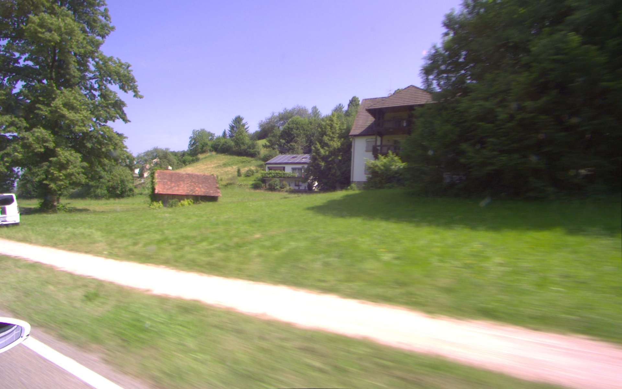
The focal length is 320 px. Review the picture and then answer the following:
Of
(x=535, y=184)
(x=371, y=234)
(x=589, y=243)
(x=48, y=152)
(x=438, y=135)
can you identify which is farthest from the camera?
(x=48, y=152)

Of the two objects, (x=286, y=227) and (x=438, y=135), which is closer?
(x=286, y=227)

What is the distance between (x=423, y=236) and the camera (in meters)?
10.1

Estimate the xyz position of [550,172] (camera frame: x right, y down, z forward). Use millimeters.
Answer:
(11146, -1263, 14846)

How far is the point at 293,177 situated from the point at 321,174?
31050 millimetres

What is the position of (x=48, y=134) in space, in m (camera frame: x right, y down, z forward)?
(-21.81, -5.27, 26.42)

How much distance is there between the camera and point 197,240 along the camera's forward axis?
34.4 ft

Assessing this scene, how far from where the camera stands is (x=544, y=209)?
12541 mm

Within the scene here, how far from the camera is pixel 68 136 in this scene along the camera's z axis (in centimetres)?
3308

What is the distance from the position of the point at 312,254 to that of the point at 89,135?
108 feet

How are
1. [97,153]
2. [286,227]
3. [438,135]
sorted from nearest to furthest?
[286,227], [438,135], [97,153]

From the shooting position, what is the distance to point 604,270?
6.10 m

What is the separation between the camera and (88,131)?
28561mm

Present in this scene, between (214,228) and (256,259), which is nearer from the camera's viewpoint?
(256,259)

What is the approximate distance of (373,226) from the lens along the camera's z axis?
1330 centimetres

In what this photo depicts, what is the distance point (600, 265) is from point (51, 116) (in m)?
36.9

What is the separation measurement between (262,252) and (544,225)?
918 centimetres

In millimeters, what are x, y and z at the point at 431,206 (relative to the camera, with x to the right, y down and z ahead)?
(6333, 320, 16699)

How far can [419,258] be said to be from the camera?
24.5 feet

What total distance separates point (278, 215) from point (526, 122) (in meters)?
12.6

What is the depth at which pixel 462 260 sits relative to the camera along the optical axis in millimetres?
7450

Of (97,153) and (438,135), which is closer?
(438,135)

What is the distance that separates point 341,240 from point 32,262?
7981mm
